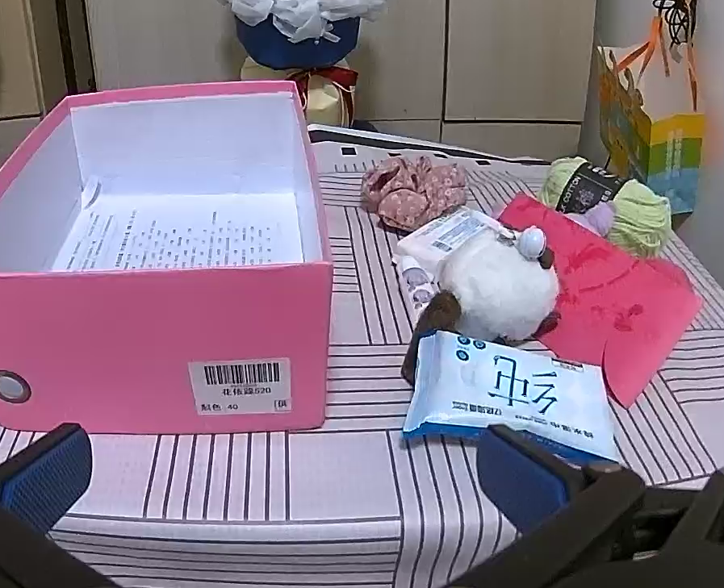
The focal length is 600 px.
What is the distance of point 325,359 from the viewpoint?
11.74 inches

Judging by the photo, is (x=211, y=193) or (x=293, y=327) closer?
(x=293, y=327)

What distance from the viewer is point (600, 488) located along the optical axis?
92 mm

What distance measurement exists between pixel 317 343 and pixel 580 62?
1197 mm

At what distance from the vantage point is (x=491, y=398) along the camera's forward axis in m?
0.32

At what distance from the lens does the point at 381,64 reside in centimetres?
116.7

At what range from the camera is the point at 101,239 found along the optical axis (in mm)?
478

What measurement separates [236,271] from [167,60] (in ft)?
3.25

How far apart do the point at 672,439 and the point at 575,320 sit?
4.35 inches

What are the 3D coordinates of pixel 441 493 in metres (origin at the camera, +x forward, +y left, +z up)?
(0.302, -0.043, -0.103)

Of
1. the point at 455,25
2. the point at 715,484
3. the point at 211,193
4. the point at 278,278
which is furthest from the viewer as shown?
the point at 455,25

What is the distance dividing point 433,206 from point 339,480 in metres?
0.28

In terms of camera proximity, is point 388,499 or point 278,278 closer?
point 278,278

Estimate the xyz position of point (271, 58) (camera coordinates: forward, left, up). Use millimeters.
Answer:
(894, 135, 372)

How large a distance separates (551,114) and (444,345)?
1.10 meters

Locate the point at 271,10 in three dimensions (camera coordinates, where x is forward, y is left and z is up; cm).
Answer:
(81.5, 12.4, 42.0)

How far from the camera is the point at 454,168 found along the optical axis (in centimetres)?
53.3

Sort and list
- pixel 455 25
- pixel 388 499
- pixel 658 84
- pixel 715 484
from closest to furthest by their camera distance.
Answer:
pixel 715 484
pixel 388 499
pixel 658 84
pixel 455 25

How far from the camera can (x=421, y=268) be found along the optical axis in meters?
0.46

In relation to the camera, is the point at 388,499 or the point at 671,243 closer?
the point at 388,499

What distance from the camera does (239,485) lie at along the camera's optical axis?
29.8 cm

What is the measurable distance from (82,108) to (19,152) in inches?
4.79

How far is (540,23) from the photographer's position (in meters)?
1.16
